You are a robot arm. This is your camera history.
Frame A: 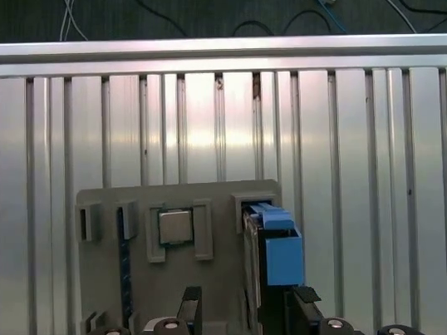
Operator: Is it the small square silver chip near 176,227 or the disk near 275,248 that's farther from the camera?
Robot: The small square silver chip.
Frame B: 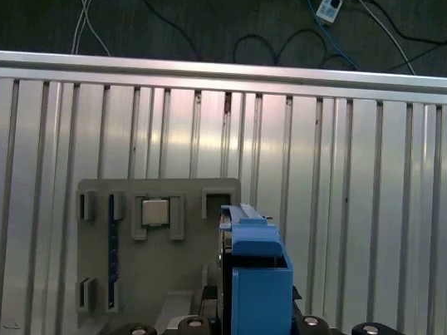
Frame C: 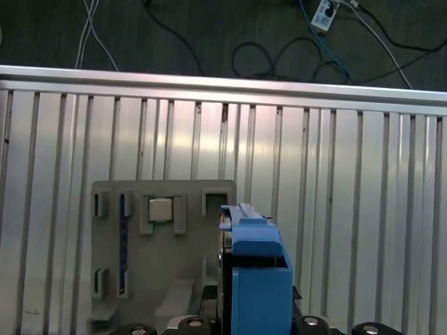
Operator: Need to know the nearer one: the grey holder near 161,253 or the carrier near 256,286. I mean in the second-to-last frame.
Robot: The carrier.
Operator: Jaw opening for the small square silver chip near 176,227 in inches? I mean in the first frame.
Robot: 1.3 in.
